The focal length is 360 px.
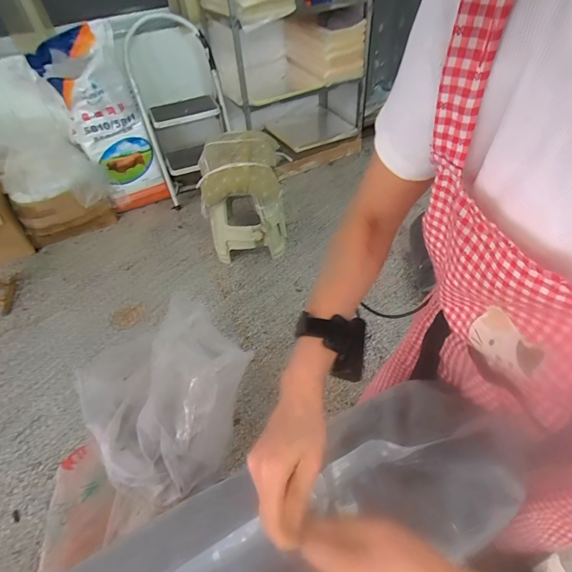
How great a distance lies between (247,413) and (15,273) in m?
1.497

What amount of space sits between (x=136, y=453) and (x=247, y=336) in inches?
24.45

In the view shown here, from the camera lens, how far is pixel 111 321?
5.345ft

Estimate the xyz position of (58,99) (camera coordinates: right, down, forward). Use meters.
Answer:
(-1.211, -0.993, 1.907)

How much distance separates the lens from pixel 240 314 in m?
1.602

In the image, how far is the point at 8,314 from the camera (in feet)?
5.588

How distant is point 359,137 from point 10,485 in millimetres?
2426

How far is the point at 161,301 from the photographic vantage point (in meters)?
1.687

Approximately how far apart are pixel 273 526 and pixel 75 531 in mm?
999

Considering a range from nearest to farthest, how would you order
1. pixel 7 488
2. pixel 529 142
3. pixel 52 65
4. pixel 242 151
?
pixel 529 142, pixel 7 488, pixel 242 151, pixel 52 65

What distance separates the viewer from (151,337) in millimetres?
1466

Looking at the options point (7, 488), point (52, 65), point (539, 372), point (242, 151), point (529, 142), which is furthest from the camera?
point (52, 65)

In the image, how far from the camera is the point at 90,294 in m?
1.754

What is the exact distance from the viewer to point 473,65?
0.211m

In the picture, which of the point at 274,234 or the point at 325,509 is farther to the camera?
the point at 274,234

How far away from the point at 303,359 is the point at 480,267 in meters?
0.178

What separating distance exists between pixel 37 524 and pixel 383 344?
1297mm

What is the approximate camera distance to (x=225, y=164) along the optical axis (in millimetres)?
1481

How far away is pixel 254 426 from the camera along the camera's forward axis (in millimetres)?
1249

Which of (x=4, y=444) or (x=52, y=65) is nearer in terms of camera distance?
(x=4, y=444)

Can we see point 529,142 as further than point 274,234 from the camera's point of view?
No

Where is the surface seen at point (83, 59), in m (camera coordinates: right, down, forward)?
(-1.091, -1.218, 1.930)

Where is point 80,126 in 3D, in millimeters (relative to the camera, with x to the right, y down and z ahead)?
(-1118, -869, 1955)
